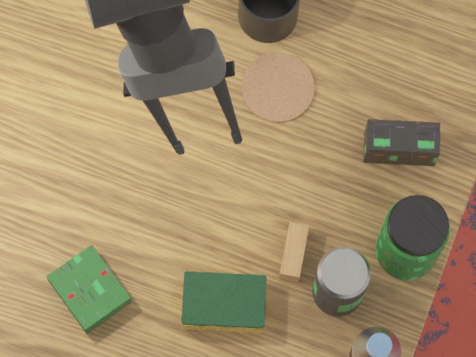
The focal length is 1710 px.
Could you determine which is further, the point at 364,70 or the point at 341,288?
the point at 364,70

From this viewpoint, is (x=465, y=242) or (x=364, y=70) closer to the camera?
(x=364, y=70)

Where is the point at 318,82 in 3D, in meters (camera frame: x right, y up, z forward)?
(0.109, 0.129, 2.305)

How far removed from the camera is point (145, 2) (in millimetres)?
1657

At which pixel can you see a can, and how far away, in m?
(341, 281), 2.106 m

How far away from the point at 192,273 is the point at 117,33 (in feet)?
1.179

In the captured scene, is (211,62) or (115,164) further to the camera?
(115,164)

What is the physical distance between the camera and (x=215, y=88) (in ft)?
5.931

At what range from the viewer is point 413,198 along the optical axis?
6.936ft

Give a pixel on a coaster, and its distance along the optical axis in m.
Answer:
[277, 87], 2.298 m

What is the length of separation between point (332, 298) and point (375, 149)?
8.63 inches

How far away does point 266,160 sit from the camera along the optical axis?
2.274 metres

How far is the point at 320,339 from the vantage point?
2.210 meters

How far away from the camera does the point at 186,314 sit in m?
2.178

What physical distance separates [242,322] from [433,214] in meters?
0.281

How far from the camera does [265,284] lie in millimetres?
2190

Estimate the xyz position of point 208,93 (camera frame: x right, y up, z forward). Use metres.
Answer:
(-0.039, 0.114, 2.299)

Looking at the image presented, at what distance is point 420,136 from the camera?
7.293ft

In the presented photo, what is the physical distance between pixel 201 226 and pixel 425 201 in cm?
31.3
